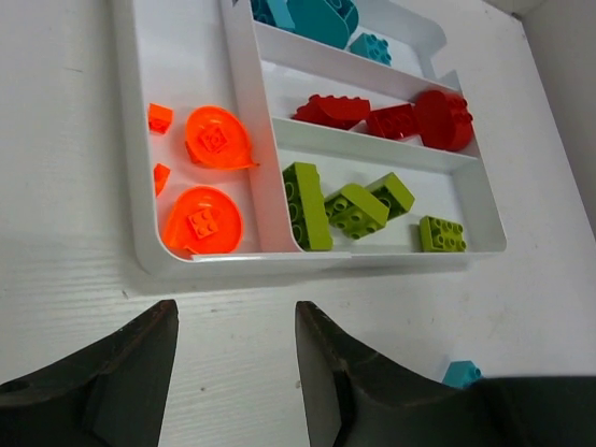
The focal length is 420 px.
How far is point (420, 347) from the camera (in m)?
0.358
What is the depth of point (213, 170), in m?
0.294
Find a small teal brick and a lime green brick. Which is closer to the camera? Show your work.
Small teal brick: at (463, 373), depth ≈ 35.3 cm
Lime green brick: at (307, 217), depth ≈ 28.1 cm
Comparison: 28.1 < 35.3
Closer: lime green brick
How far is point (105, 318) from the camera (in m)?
0.235
